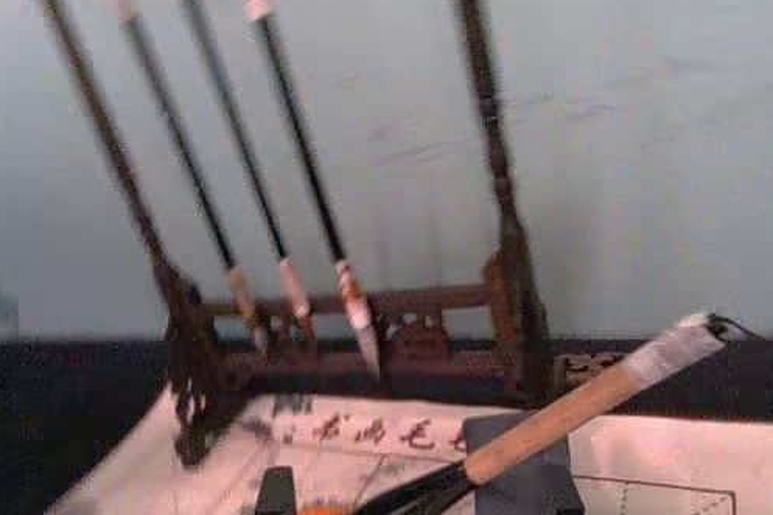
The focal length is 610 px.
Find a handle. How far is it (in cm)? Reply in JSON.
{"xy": [691, 341], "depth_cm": 21.1}
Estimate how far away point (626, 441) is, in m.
0.354
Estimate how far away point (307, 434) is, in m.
0.449
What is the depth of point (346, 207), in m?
0.504
